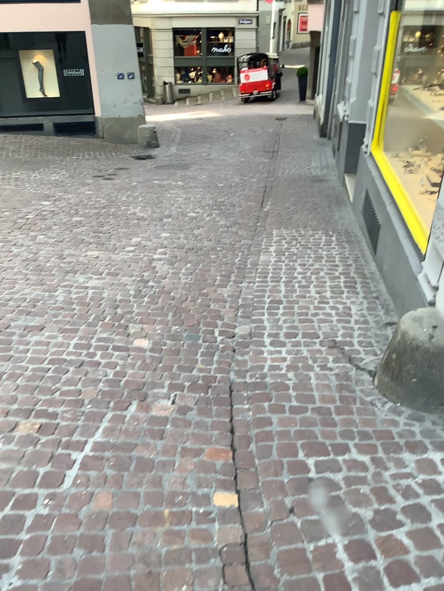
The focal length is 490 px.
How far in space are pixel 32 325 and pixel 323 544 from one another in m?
2.31

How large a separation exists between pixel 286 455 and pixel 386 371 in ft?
2.44

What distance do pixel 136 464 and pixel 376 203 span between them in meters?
3.37

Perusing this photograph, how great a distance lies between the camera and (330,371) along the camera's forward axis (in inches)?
109

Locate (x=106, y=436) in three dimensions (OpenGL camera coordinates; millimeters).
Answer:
(-520, -669, -2236)

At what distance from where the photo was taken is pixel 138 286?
3912 millimetres

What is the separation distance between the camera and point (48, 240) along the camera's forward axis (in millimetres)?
4895

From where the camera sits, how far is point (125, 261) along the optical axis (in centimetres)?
443

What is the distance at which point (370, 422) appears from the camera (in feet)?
7.59

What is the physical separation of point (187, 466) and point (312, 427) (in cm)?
62

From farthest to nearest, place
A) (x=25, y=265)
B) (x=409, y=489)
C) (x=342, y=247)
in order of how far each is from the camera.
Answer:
(x=342, y=247), (x=25, y=265), (x=409, y=489)

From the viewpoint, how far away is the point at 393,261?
354 centimetres

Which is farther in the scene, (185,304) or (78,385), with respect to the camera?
(185,304)

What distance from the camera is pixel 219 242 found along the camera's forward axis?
493 centimetres

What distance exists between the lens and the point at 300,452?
2.15 meters

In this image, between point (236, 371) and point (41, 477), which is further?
point (236, 371)

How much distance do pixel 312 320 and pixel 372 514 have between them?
1.66m

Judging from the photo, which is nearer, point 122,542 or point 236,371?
point 122,542

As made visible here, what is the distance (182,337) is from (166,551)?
159 cm

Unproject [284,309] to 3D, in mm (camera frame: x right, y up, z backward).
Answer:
(455, -146, -3539)

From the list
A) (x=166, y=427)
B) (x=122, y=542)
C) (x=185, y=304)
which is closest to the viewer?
(x=122, y=542)

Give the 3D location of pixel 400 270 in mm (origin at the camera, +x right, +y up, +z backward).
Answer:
(1227, 130, -3377)

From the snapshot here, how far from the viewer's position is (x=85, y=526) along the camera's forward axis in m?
1.78
